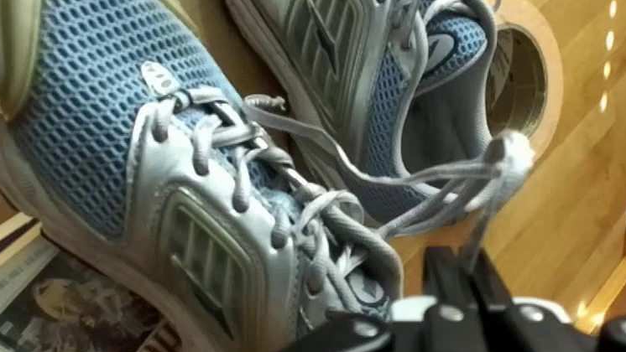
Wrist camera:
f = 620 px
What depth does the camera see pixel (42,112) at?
19.1cm
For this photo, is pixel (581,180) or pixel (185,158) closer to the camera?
pixel (185,158)
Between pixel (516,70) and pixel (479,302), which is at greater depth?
pixel (516,70)
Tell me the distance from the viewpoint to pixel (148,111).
19.4cm
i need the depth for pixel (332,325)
11.8cm
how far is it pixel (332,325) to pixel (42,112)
12.2cm
